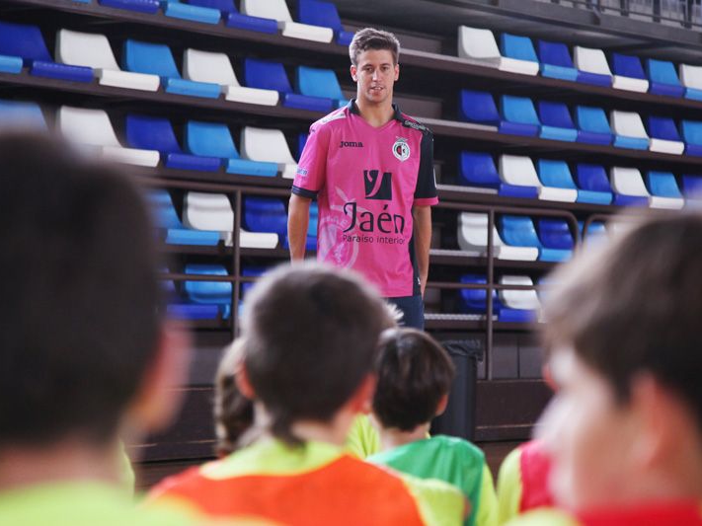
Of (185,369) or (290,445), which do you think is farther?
(185,369)

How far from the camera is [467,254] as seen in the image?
10.4 metres

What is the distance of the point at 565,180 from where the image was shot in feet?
38.0

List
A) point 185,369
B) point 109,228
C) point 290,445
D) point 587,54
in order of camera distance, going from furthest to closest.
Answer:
point 587,54 → point 185,369 → point 290,445 → point 109,228

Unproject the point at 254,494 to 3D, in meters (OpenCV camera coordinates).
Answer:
(-0.09, 0.22, 1.79)

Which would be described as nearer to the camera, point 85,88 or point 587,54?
point 85,88

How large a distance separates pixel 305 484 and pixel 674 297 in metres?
0.85

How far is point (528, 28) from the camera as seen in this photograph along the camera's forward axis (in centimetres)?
1186

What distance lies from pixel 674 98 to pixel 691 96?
0.17 m

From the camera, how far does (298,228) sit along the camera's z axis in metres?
5.96

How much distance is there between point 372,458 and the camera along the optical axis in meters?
2.95

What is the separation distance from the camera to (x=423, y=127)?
6270mm

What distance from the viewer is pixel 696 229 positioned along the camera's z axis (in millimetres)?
1085

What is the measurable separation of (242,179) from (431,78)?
2.10 meters

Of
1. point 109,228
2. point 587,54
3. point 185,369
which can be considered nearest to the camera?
point 109,228

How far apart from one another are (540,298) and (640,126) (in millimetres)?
1922

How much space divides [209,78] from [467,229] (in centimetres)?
202

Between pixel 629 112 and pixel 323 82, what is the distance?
295 cm

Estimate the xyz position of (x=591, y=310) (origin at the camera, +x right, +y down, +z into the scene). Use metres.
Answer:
(0.14, 0.03, 1.09)

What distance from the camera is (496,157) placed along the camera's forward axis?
11.5m

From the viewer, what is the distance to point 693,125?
12770 mm

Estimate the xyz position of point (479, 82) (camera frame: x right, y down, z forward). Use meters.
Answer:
(0.76, -1.07, 11.39)
